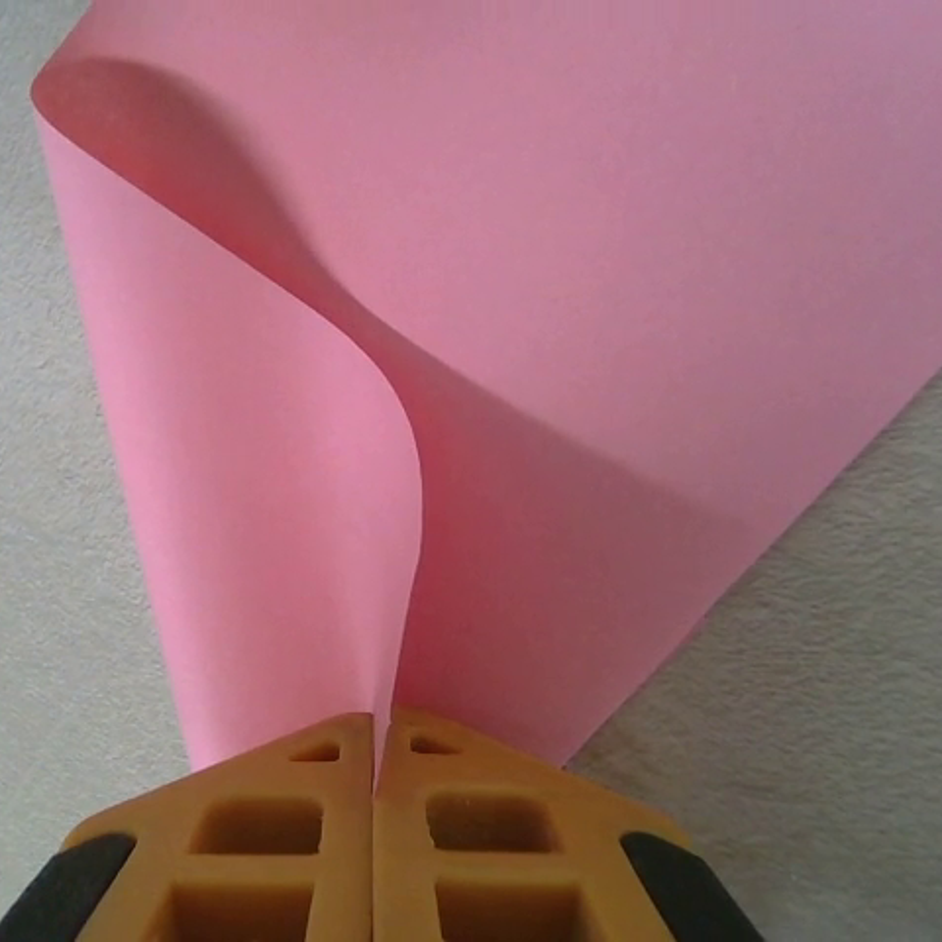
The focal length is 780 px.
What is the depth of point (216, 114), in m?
0.091
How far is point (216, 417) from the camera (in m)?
0.099
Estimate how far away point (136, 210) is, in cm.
9.9
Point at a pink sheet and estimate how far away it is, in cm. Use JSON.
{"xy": [493, 313], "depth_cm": 8.0}
